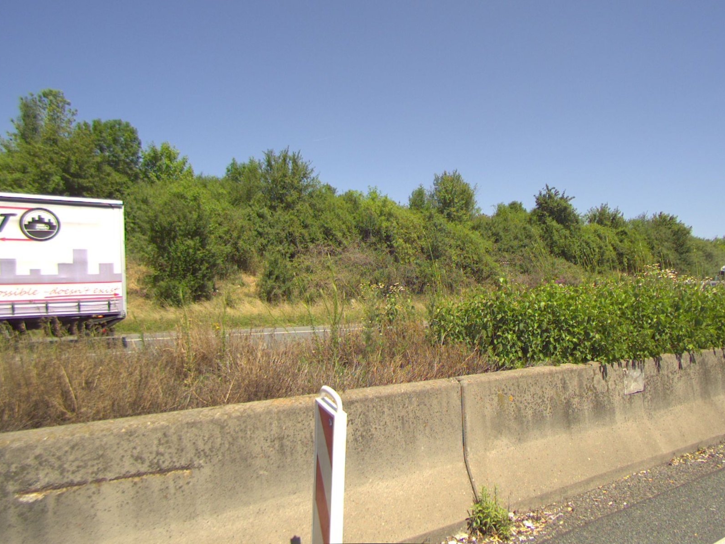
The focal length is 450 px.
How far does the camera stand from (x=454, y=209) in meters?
37.3

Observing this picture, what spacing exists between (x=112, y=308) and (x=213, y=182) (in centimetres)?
2393

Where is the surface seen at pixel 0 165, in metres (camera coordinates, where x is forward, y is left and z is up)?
(23.37, 18.23, 5.17)

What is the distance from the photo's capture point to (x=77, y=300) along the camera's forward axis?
11634 mm

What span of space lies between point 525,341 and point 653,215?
59240 millimetres

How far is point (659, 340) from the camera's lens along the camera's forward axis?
12.8 ft

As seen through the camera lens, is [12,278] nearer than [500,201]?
Yes

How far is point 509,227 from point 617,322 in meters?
36.1

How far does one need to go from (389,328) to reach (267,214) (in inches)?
998

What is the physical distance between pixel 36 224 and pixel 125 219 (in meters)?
1.92

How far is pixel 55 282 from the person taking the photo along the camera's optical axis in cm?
1145

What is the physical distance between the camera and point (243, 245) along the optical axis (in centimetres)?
2617

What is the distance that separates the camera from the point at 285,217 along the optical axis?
94.3ft

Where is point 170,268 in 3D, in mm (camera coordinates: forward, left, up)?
(12676, 5333, 86)

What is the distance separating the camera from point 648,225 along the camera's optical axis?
163ft

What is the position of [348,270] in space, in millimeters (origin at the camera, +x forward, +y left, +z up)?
(27696, 861, 100)

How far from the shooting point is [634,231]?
155 feet

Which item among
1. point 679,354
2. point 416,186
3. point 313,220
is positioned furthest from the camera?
point 416,186

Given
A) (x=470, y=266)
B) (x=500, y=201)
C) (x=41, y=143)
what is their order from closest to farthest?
(x=41, y=143) → (x=470, y=266) → (x=500, y=201)

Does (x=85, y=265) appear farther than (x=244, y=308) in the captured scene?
No

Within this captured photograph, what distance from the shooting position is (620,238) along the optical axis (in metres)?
45.3

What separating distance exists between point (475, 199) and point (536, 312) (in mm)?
37302

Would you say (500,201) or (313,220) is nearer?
(313,220)
